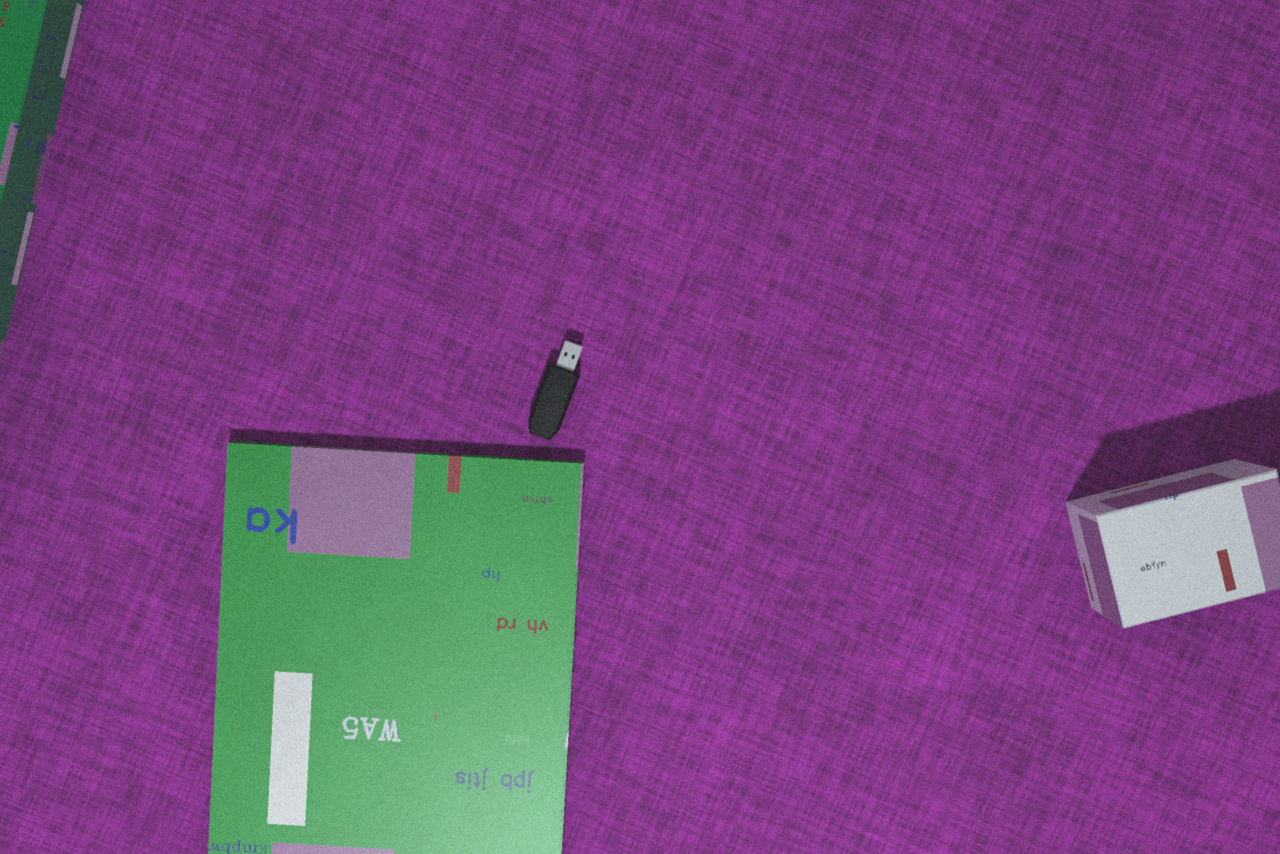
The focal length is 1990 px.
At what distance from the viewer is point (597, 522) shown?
2.909 ft

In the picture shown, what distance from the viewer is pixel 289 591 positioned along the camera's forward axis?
87.7cm

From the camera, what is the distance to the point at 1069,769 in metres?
0.893

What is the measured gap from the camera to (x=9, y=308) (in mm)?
875

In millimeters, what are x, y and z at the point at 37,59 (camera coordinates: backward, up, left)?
(-830, 153, 251)

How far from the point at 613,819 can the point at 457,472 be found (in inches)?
6.76

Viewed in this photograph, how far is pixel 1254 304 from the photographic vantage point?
88.2cm

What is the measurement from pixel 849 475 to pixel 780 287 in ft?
0.292

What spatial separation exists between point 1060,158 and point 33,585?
19.42 inches

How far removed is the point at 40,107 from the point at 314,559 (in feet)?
0.742

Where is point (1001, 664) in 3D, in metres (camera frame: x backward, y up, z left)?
(-0.891, -0.106, -0.162)

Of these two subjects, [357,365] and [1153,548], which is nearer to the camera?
[1153,548]

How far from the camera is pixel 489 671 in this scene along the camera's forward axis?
87.9cm

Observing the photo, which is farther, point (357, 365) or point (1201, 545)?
point (357, 365)

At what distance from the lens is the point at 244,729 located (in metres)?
0.880

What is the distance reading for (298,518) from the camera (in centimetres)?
87.5
